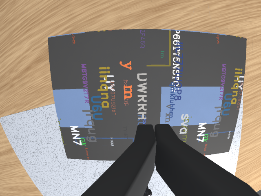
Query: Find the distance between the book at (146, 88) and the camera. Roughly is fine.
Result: 167 millimetres
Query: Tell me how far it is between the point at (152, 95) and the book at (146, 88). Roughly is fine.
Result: 11 millimetres
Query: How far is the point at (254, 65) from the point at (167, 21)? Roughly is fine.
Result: 135 millimetres
